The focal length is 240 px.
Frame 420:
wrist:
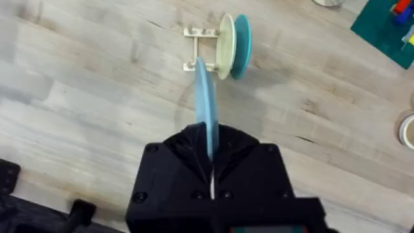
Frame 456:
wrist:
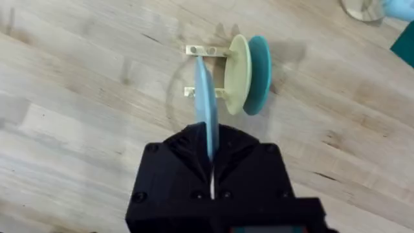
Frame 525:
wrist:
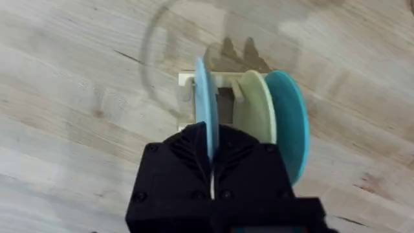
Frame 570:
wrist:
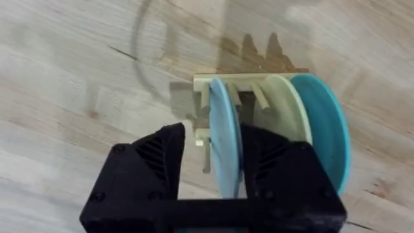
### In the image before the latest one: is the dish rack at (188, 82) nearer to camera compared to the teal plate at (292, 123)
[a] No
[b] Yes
a

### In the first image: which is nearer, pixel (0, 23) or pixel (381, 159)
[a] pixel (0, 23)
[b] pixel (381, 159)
a

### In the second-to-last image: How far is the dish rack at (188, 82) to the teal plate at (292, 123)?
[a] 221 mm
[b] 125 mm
b

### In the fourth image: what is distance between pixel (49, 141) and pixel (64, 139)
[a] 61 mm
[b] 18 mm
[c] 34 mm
b

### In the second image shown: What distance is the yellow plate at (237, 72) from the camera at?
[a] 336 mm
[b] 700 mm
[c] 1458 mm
a

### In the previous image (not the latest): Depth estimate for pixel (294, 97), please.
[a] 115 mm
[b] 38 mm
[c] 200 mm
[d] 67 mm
c

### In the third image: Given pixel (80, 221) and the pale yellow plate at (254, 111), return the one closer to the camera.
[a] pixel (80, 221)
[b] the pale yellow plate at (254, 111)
b

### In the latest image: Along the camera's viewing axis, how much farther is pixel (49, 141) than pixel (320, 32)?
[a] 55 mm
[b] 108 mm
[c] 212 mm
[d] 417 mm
a

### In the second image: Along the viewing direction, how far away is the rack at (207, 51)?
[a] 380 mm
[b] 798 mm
a

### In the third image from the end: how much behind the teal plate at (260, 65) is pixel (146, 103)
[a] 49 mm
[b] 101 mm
b

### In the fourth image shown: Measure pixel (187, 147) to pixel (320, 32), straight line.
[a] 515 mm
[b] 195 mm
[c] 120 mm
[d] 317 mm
b

